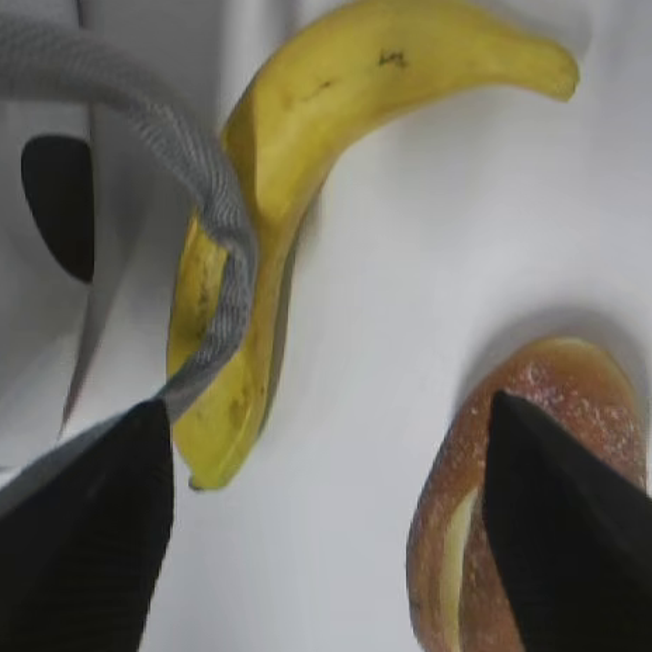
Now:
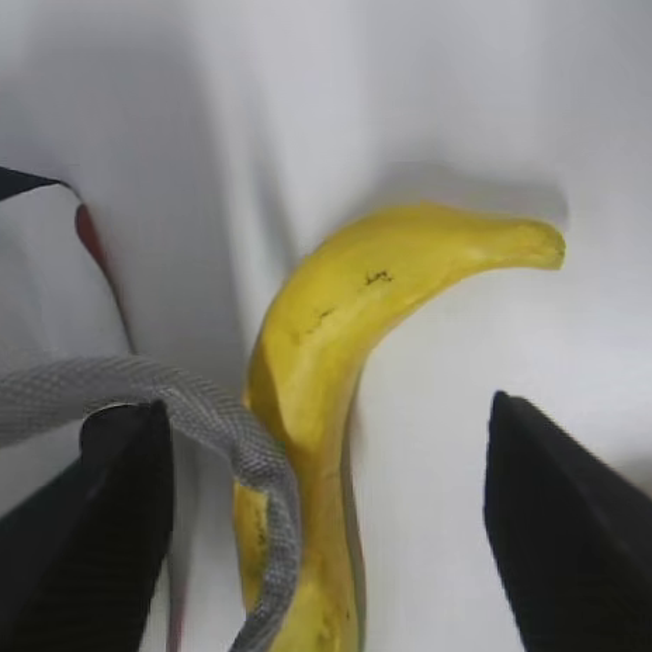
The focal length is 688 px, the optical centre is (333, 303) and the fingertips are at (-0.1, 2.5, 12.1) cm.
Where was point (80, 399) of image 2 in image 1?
[82, 78]
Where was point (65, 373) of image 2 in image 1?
[68, 43]
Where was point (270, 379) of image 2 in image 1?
[252, 139]
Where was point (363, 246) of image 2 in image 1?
[386, 20]
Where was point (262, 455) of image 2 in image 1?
[231, 213]
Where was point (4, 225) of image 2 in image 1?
out of view
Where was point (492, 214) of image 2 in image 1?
[521, 26]
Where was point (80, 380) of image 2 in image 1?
[82, 58]
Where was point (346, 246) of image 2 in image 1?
[368, 15]
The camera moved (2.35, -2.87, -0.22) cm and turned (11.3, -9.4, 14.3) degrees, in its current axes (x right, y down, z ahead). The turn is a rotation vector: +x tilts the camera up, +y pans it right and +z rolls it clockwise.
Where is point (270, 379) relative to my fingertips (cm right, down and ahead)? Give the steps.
Same point in image 1: (252, 139)
Lens distortion: small
Without the rotation = (252, 139) rotated by (-11.3, 9.4, -14.3) degrees = (345, 288)
Shift in y = 288 - 379 = -91 px
Pixels from centre = 288 - 303 = -15 px
Depth = (focal length * move down - pixels from centre * move ahead) / shift = (688 * (-2.87) - (-15) * (-0.22)) / (-91) = (-1974.56 - 3.3) / (-91) = -1977.86 / (-91) = 21.7 cm
Right of the camera = (x - centre x) * depth / focal length = (270 - 333) * 21.7 / 688 = -2.0 cm
Down from the camera = (y - centre y) * depth / focal length = (379 - 303) * 21.7 / 688 = 2.4 cm
Offset = (right, down, depth) - fingertips = (-2.0, 2.4, 21.7) - (-0.1, 2.5, 12.1) = (-1.9, -0.1, 9.6) cm
Is that point where the fingertips would close? no
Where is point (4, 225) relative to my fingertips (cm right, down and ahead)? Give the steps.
Same point in image 1: out of view, so can't triangulate
Depth by eye ≈ 26.9 cm
Right of the camera ≈ -12.7 cm
Down from the camera ≈ -3.0 cm
Offset = (right, down, depth) - fingertips = (-12.7, -3.0, 26.9) - (-0.1, 2.5, 12.1) = (-12.6, -5.5, 14.8) cm
Is that point where the fingertips would close? no
